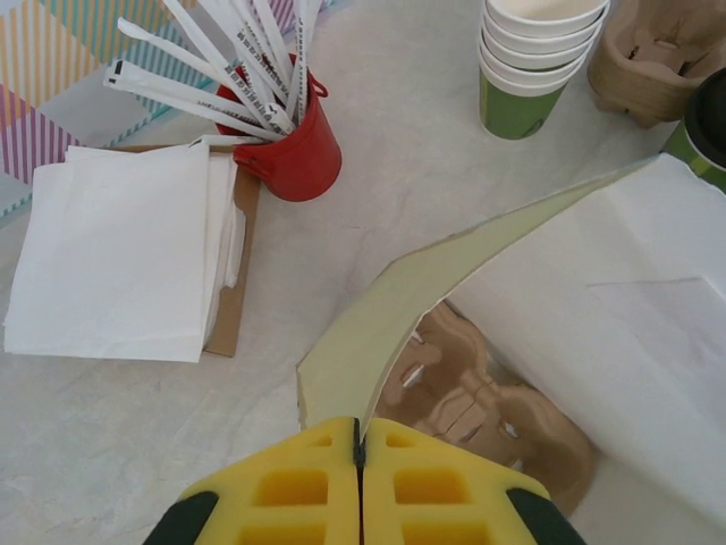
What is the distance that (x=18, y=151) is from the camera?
50.9 cm

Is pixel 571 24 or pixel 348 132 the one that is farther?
pixel 348 132

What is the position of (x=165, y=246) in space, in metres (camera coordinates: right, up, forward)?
(-0.183, 0.026, 0.425)

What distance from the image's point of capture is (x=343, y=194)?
0.477 m

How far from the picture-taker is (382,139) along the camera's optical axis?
1.597 ft

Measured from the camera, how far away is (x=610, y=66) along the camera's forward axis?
0.379 meters

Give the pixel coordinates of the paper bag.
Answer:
[611,295]

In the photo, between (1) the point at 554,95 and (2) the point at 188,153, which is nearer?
(1) the point at 554,95

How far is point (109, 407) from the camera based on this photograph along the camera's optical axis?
45.7cm

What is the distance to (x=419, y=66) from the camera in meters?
0.504

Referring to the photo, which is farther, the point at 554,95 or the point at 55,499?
the point at 55,499

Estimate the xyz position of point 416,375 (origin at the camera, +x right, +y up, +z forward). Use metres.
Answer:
(0.045, -0.076, 0.333)

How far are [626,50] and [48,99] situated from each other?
58.6 cm

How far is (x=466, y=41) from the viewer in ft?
1.647

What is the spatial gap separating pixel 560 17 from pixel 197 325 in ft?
1.214

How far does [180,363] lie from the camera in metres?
0.456

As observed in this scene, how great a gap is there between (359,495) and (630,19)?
47.0 centimetres

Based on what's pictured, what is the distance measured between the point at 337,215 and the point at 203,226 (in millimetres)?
135
